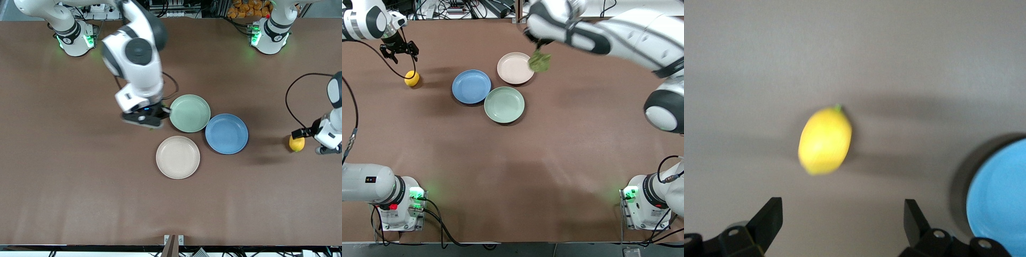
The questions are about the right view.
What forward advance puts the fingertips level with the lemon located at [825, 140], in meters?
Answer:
0.080 meters
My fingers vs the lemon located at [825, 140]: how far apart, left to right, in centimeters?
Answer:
2.6 centimeters left
